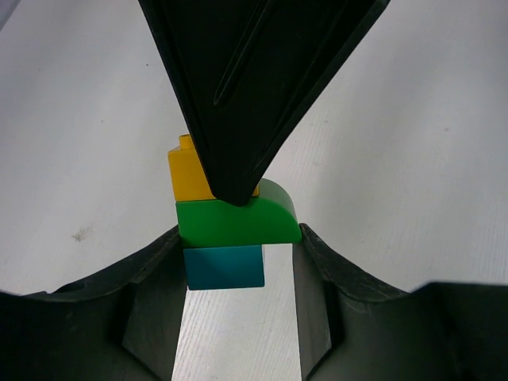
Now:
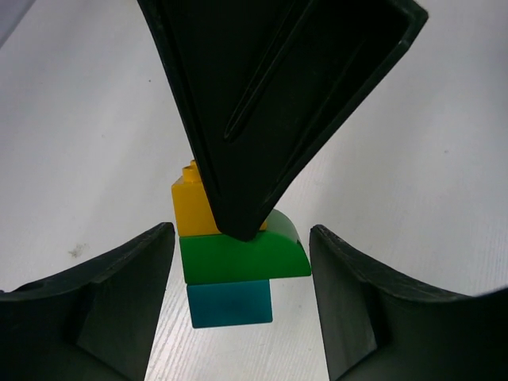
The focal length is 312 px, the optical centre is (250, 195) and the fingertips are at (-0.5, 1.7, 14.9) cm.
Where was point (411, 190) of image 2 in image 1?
[411, 168]
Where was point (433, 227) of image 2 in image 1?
[434, 206]
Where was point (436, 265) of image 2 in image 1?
[436, 244]
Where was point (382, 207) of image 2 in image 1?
[381, 186]
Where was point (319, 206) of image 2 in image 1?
[318, 186]
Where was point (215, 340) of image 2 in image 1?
[217, 318]
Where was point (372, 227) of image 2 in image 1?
[371, 206]
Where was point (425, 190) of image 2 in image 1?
[426, 169]
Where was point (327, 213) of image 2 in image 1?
[326, 192]
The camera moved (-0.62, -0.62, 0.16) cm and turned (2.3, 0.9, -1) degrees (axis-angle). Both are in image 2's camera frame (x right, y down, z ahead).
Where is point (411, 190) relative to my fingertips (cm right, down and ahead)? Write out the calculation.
Same point in image 1: (411, 168)
Lens distortion: small
Corrected for the turn = (411, 168) rotated by (-2.3, -0.9, 1) degrees = (405, 183)
Parallax in y = 183 - 190 = -7 px, too small to triangulate
Estimated depth ≈ 33.0 cm
Right of the camera ≈ 17.2 cm
Down from the camera ≈ -0.6 cm
From the fingertips = (right, down, depth) - fingertips = (17.2, -0.6, 33.0) - (-0.5, 1.7, 14.9) = (17.7, -2.3, 18.1) cm
Would closing now pinch that exact spot? no
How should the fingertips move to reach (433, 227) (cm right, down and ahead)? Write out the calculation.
Same point in image 1: (434, 206)
Lens distortion: small
Corrected for the turn = (434, 206) rotated by (-2.3, -0.9, 1) degrees = (428, 222)
Parallax in x = 428 - 433 = -5 px, too small to triangulate
Estimated depth ≈ 31.7 cm
Right of the camera ≈ 18.9 cm
Down from the camera ≈ 3.3 cm
From the fingertips = (right, down, depth) - fingertips = (18.9, 3.3, 31.7) - (-0.5, 1.7, 14.9) = (19.4, 1.6, 16.8) cm
Would closing now pinch that exact spot? no
